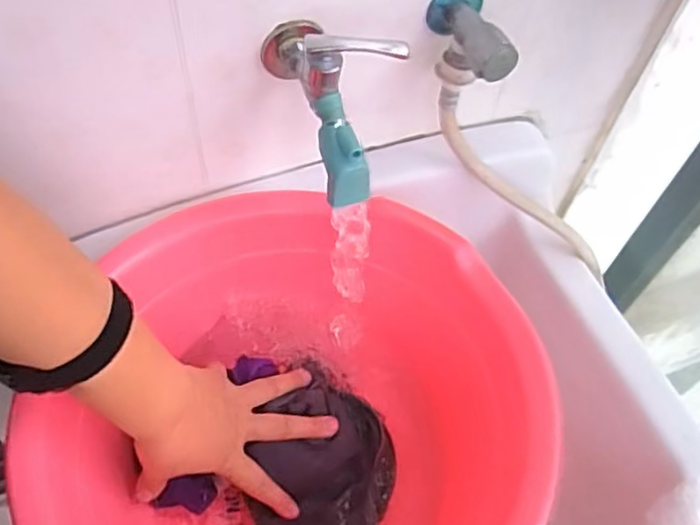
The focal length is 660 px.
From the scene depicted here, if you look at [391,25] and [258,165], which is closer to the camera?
[391,25]

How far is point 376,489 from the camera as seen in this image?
56.7cm

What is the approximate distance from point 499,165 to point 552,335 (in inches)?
7.48

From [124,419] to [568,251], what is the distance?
0.487m

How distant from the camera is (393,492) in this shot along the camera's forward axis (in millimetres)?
576

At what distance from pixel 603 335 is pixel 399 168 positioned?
0.272m

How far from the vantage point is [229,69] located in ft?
1.614

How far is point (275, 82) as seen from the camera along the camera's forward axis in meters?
0.523

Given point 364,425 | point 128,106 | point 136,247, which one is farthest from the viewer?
point 364,425

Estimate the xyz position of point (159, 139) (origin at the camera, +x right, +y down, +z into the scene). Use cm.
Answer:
(-15.2, -9.8, 52.6)

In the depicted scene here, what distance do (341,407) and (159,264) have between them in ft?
0.676

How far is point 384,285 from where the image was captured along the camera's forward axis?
595mm

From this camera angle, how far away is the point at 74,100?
0.463m

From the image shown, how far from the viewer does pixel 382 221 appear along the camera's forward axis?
1.868ft

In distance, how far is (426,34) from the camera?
1.780ft

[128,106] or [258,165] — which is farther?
[258,165]

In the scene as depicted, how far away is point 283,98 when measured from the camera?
1.777ft

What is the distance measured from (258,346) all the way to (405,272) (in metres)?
0.156

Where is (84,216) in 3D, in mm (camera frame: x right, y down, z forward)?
(-223, -39, 557)

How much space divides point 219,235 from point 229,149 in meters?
0.075

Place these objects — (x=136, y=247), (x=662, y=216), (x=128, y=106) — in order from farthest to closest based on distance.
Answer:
(x=662, y=216), (x=136, y=247), (x=128, y=106)

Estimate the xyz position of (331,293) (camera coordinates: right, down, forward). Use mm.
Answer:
(-19, 30, 651)

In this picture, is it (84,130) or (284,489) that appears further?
(284,489)
